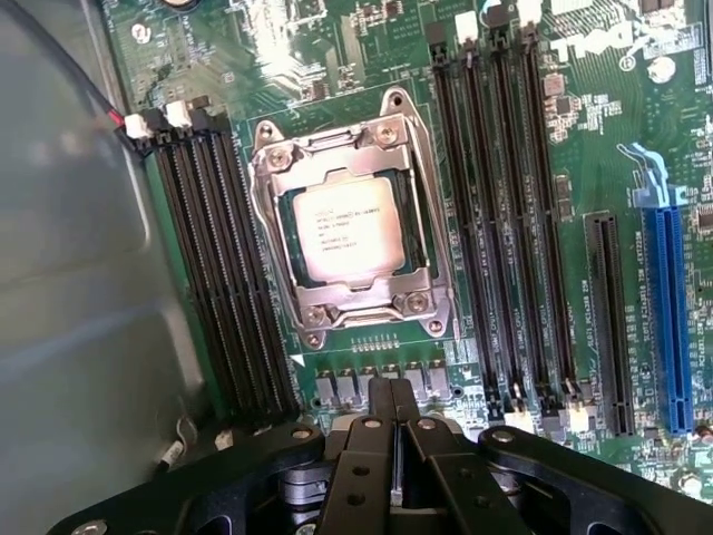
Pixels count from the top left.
- straight-line distance the spot at column 481, row 319 to the spot at column 341, row 104 (centimeters): 10.6
- straight-line distance the spot at column 504, row 281 to the spot at column 162, row 249 (centimeters): 15.7
- straight-line distance the spot at column 456, row 35 to the spot at column 207, row 235 (centimeters): 13.2
- the spot at column 264, row 100 depth estimate (centimeters): 18.6
- depth reading for the spot at column 481, row 319 (centimeters): 18.3
- the spot at column 162, row 249 vs the spot at column 456, row 35 nearer camera: spot at column 456, row 35
